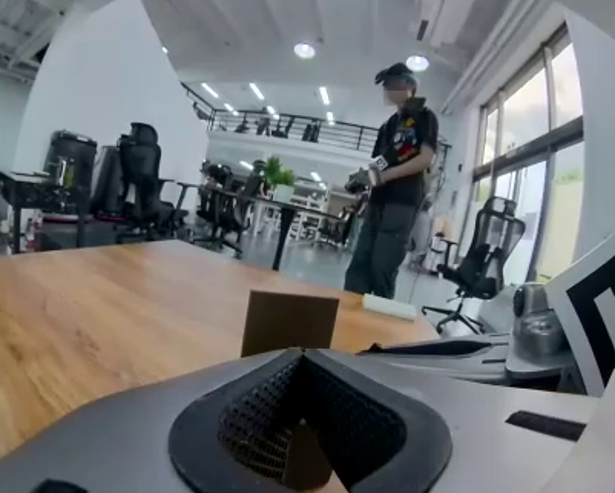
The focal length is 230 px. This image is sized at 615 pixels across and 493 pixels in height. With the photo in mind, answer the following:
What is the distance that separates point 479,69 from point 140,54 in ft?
20.80

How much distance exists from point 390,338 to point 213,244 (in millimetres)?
2678

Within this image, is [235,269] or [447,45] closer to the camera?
[235,269]

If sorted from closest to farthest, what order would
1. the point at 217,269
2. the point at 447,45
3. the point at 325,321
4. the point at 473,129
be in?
the point at 325,321
the point at 217,269
the point at 447,45
the point at 473,129

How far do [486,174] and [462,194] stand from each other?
76.9cm

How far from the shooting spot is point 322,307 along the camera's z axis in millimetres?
201

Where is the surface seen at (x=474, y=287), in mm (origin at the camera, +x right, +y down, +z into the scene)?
(1335, 341, 1634)

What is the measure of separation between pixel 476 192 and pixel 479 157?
34.59 inches

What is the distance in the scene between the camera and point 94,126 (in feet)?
6.87

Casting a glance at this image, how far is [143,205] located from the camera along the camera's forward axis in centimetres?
163.3

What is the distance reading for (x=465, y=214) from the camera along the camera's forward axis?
4.78 metres

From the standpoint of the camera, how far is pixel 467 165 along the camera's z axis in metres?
4.68

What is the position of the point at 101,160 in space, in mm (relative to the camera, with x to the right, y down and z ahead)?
(-2783, -1146, 2369)

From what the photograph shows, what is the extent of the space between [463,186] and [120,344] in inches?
241.62

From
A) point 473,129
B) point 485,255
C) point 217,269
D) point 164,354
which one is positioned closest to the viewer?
point 164,354

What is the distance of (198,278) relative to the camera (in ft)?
1.89

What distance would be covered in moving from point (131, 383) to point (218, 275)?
444mm

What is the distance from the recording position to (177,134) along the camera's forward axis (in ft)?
12.70

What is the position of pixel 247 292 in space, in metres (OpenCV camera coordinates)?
(-0.153, 0.120, 0.580)

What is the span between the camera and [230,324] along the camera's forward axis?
0.41 metres

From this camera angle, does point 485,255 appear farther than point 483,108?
No

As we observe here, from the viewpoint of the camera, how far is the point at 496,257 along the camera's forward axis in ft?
5.29

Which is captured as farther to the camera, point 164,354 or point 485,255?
point 485,255
